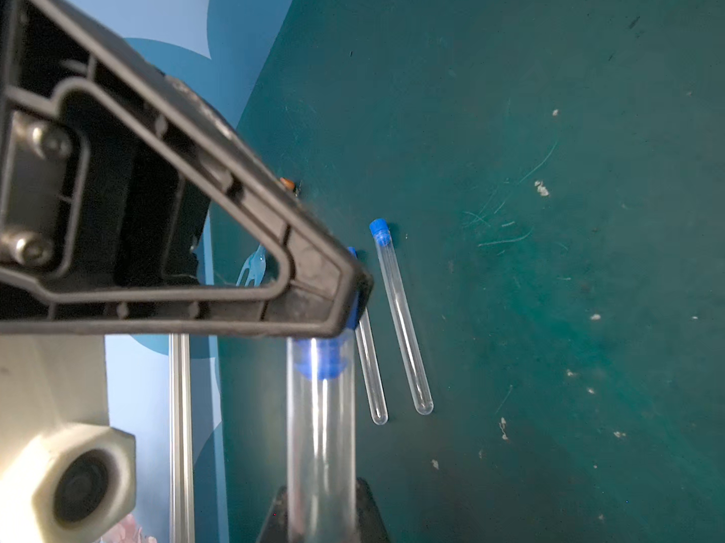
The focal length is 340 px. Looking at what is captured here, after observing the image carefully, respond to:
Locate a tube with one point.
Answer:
(320,438)

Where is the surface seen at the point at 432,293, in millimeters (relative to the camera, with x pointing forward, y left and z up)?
(268, -51, -18)

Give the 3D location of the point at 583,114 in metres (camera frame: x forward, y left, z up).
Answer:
(0.215, -0.121, 0.081)

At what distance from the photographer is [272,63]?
21.89 inches

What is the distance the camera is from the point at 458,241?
0.853 ft

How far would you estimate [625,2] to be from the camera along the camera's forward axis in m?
0.210

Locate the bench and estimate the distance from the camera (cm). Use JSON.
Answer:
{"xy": [574, 282], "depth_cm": 20.4}

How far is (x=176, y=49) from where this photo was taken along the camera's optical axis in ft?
1.803

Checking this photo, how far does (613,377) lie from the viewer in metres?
0.185

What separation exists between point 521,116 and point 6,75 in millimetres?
252

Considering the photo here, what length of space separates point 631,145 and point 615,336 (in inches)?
3.55

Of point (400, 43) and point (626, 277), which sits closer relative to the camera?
point (626, 277)

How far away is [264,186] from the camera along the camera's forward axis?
0.230ft

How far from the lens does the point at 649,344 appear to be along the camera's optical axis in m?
0.178

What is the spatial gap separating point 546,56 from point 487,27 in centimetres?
5.6

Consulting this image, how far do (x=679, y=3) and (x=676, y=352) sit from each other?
0.155 m

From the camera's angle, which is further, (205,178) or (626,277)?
(626,277)

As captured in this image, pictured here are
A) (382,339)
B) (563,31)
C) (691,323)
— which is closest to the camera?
(691,323)

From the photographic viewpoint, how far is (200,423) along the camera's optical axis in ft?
1.731
